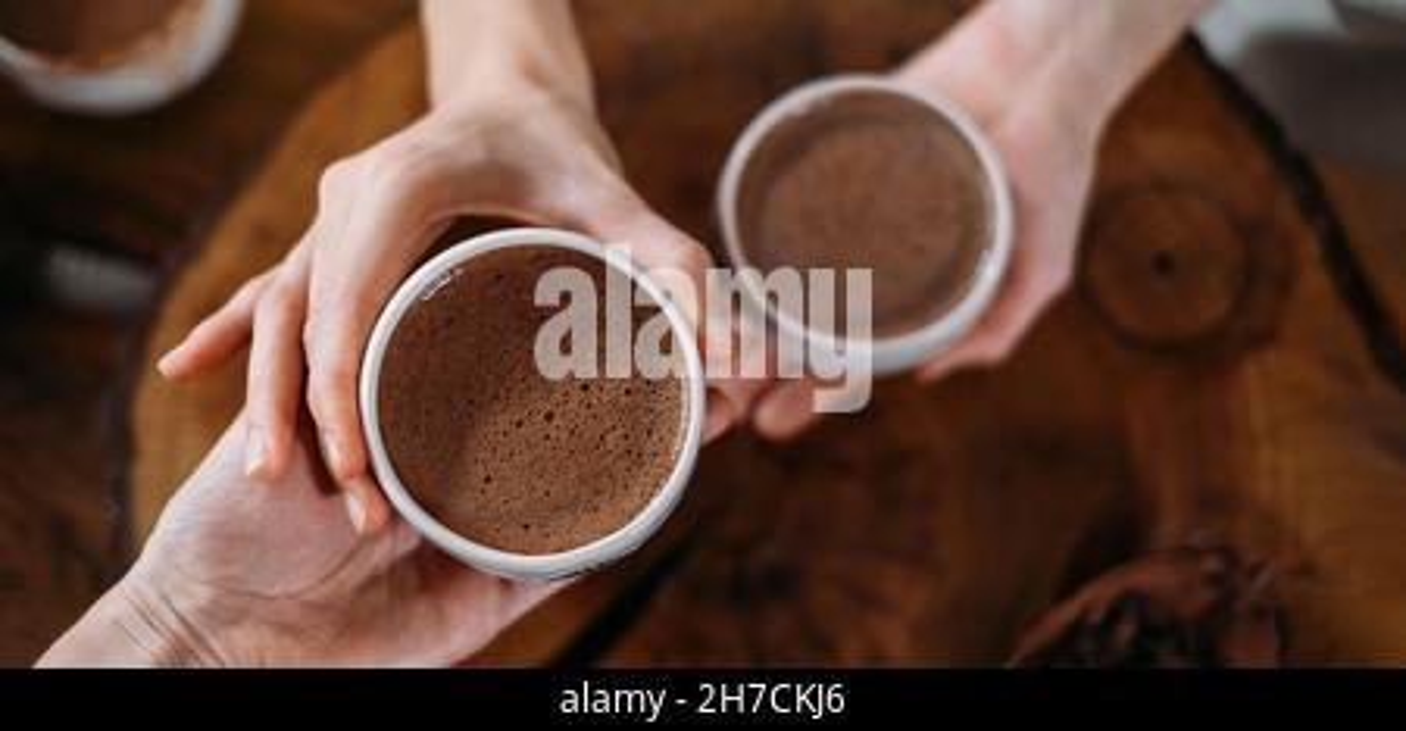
Query: I'm curious how wide the white ceramic cup seen at column 504, row 557 is. [cm] Reply in plain English.
Result: Best guess: 8.5 cm.
Query: the depth at the white ceramic cup seen at column 504, row 557 (cm)? Reply in plain English.
Result: Estimated at 52.8 cm.
